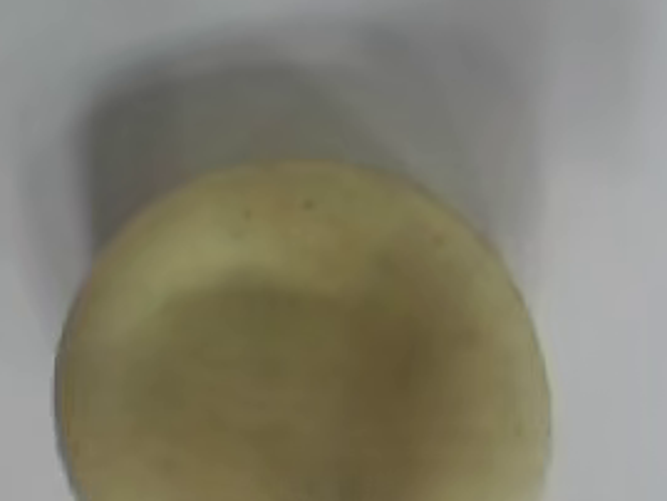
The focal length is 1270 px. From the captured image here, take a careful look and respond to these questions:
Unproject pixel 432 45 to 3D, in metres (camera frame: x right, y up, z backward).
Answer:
(0.013, 0.027, -0.166)

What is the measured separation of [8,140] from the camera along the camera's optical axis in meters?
0.17

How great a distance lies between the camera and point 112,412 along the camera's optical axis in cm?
14.6

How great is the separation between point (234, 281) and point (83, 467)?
0.092 feet

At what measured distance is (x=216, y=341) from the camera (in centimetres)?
14.7

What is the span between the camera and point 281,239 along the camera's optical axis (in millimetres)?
150

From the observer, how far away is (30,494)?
0.19 m

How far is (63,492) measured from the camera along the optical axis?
189mm

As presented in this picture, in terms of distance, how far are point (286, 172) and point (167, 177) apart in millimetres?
25

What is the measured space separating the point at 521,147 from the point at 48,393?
0.08 meters

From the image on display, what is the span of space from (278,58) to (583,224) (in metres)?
0.05

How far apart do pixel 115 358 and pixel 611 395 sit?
0.07 meters

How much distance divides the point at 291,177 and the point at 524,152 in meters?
0.04

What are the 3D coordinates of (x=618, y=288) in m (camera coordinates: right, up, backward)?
(0.039, -0.005, -0.176)

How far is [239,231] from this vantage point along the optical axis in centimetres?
15.0

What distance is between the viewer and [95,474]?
14.5 cm

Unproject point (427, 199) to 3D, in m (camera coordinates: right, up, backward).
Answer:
(0.011, 0.006, -0.154)

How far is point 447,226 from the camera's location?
0.15 meters
